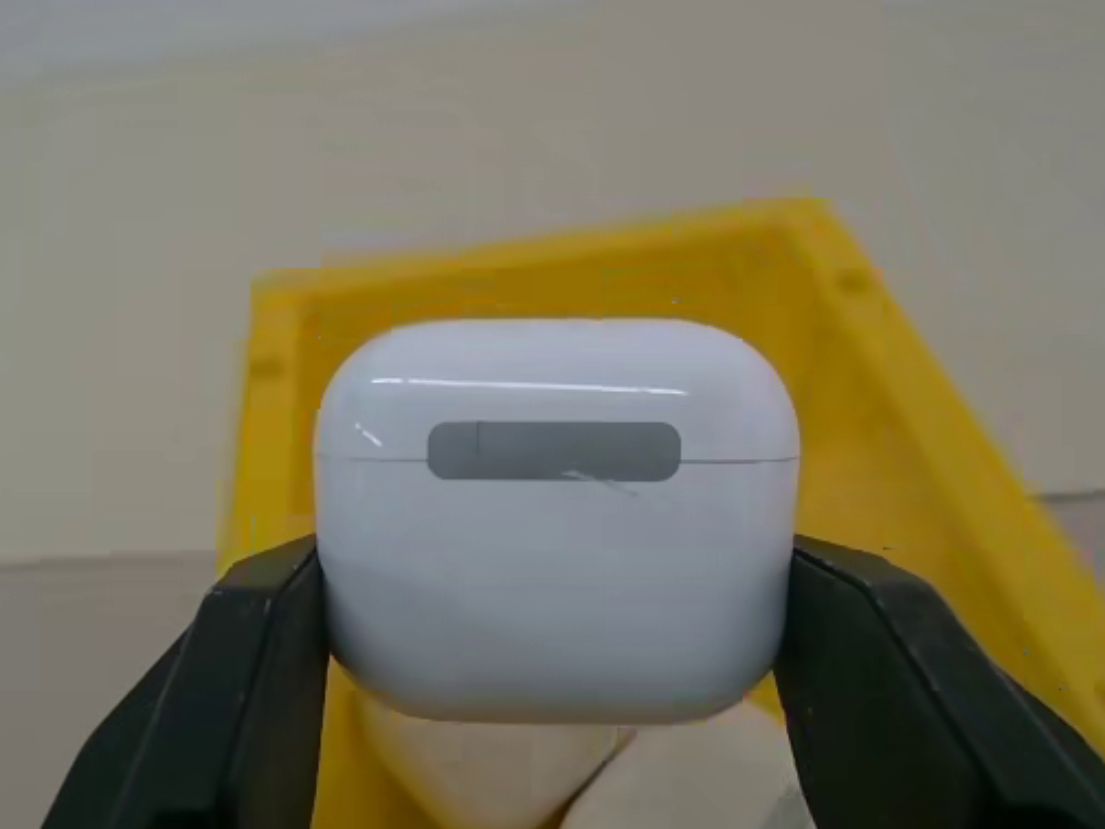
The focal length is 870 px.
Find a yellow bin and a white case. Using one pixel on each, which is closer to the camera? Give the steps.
Yellow bin: at (899, 383), depth ≈ 13.5 cm
White case: at (556, 515), depth ≈ 8.5 cm
Depths: 8.5 < 13.5
Closer: white case
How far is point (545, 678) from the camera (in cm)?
8.7
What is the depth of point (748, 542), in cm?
8.4
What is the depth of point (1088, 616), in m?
0.095
